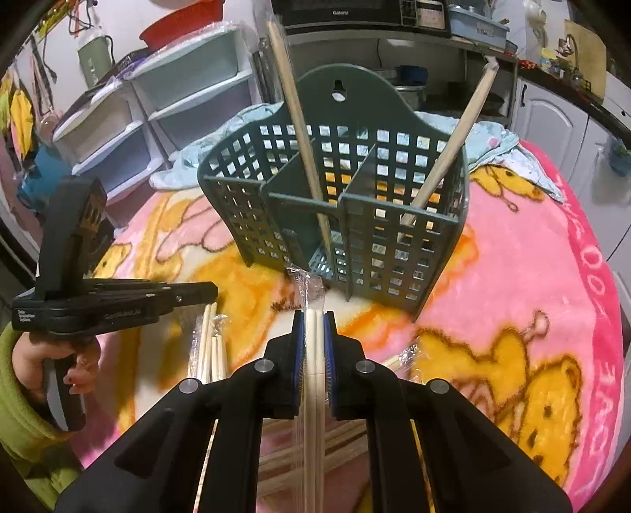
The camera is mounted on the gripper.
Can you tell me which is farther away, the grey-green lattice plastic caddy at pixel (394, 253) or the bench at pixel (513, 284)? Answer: the bench
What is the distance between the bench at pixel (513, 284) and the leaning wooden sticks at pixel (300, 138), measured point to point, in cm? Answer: roughly 23.1 cm
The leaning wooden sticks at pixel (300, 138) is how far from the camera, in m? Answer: roughly 0.157 m
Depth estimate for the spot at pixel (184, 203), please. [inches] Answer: roughly 13.6 in
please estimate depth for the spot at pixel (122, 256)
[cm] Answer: roughly 30.1 cm
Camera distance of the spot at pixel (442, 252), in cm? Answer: roughly 11.7 cm
